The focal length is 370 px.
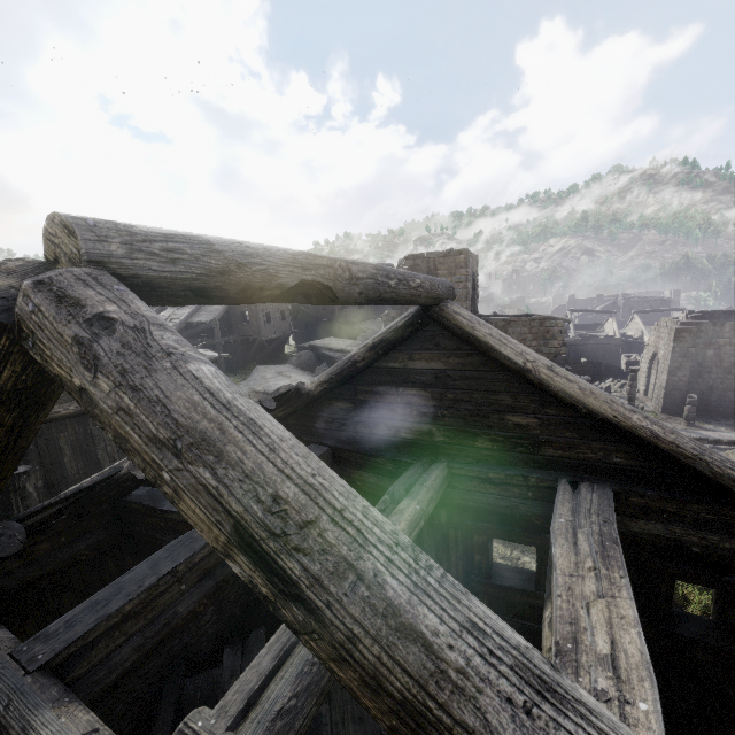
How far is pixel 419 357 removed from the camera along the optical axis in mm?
5879

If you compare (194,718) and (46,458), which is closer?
(194,718)

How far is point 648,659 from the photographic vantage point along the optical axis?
2.64 meters

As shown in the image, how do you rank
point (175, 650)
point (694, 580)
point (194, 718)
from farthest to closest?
point (175, 650) > point (694, 580) > point (194, 718)

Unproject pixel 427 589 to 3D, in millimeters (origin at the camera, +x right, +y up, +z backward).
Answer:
(173, -638, -1056)

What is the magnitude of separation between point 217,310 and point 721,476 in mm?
29024

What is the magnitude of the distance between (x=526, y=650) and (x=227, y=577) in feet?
14.7

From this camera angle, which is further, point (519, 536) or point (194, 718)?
point (519, 536)

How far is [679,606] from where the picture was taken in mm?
10180

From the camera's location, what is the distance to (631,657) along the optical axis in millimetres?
2668

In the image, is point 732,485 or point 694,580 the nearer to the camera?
point 732,485

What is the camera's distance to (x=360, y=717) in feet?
18.6

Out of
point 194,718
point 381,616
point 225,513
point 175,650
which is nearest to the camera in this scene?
point 381,616

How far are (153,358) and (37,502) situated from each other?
32.0ft

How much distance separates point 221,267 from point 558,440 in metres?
4.86

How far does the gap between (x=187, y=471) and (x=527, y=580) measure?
21.9ft

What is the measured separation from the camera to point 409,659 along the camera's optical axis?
94cm

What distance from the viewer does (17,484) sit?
7730mm

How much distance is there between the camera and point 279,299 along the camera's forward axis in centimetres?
296

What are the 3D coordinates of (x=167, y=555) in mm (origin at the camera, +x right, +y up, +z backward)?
(-2237, -2096, -4102)

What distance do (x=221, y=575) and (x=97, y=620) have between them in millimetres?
1342

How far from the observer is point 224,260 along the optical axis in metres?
2.26

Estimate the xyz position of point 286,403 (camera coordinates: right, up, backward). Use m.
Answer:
(-1.54, -0.69, -6.97)
